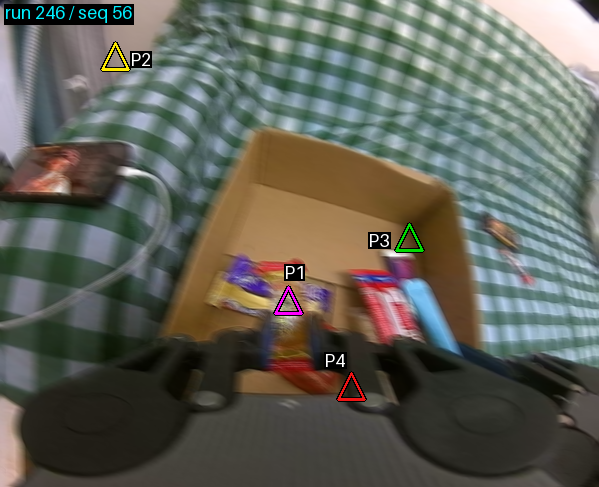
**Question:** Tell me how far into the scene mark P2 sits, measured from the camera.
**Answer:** 595 mm

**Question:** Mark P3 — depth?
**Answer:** 406 mm

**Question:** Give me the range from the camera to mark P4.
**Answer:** 65 mm

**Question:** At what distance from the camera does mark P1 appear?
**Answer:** 151 mm

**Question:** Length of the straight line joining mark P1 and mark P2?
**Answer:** 971 mm

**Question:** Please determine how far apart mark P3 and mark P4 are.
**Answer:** 384 mm

